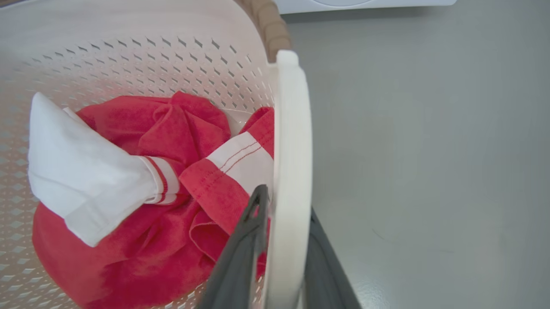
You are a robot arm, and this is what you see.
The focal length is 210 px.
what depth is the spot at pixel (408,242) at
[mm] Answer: Maybe 197 mm.
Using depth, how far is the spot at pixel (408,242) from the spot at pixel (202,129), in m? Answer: Roughly 0.214 m in a straight line.
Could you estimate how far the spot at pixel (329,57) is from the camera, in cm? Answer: Approximately 22.9 cm.
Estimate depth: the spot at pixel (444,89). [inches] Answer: Roughly 8.3 in from the viewpoint.
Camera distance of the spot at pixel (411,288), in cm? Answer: It's 19.2 cm away.
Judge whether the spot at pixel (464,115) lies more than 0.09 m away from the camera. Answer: yep
